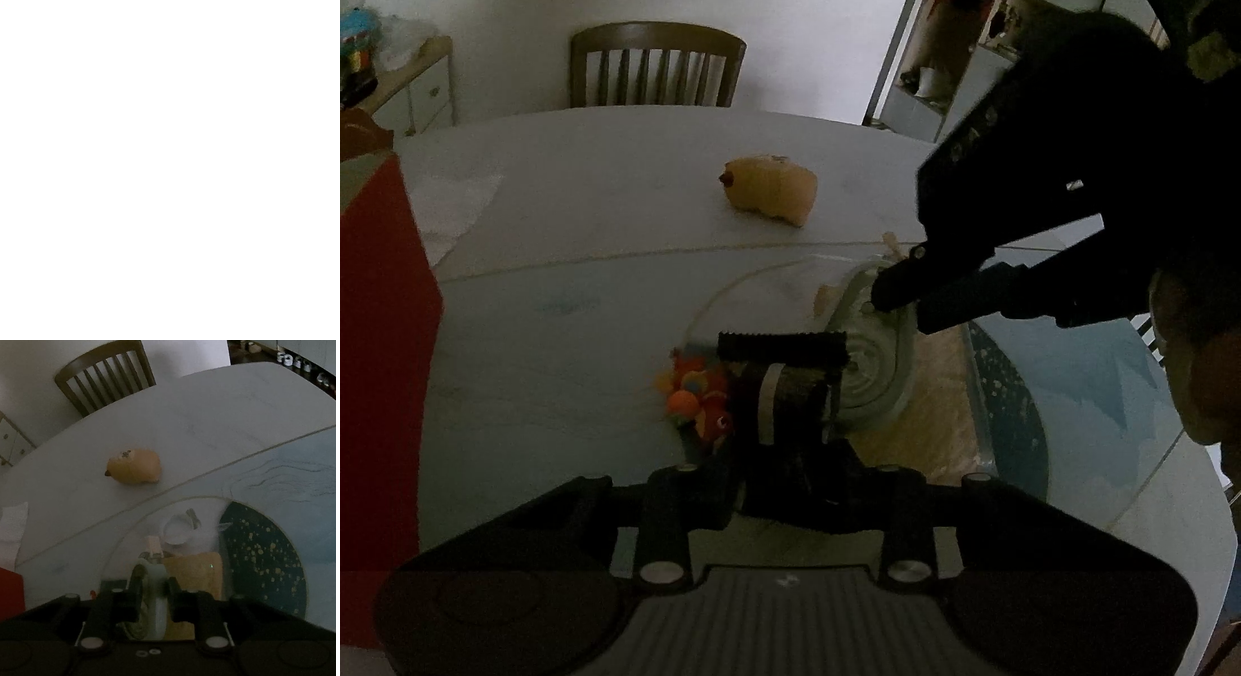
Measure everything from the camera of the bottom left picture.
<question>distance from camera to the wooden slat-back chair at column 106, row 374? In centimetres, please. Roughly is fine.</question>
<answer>78cm.</answer>
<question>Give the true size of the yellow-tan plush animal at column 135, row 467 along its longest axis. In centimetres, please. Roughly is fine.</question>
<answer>7cm.</answer>
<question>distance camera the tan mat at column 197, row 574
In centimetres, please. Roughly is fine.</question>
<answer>17cm.</answer>
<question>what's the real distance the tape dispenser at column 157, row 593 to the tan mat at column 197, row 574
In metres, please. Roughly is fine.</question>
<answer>0.06m.</answer>
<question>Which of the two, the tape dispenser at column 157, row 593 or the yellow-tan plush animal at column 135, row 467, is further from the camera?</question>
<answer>The yellow-tan plush animal.</answer>
